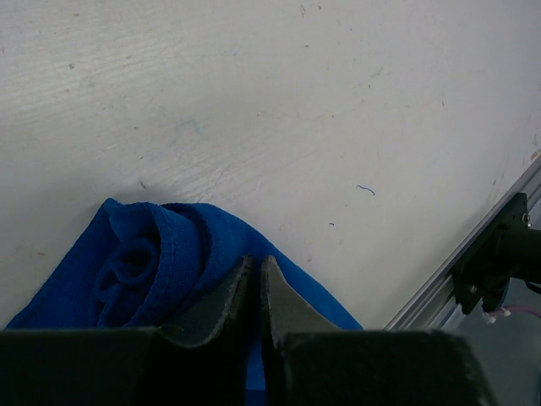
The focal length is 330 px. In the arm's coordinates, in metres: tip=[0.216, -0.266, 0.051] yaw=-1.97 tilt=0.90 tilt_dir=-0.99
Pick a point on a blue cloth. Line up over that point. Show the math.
Blue cloth: at (145, 260)
Going straight down, the gripper lands at: (214, 240)
Gap right in the image ≈ -0.045 m
Gap up in the image ≈ 0.004 m
Image right, in the arm's axes = (cos(yaw), sin(yaw)) = (cos(-1.97), sin(-1.97)) = (-0.389, -0.921)
Image up, in the arm's axes = (-sin(yaw), cos(yaw)) = (0.921, -0.389)
Move = gap right * image right + gap up * image up = -0.045 * (-0.389, -0.921) + 0.004 * (0.921, -0.389) = (0.021, 0.040) m
Goal = tip + move = (0.216, -0.266) + (0.021, 0.040) = (0.237, -0.226) m
Length of the move = sqrt(0.021^2 + 0.040^2) = 0.045 m
Lined up before the move (within 0.02 m)? 0.045 >= 0.02, so no
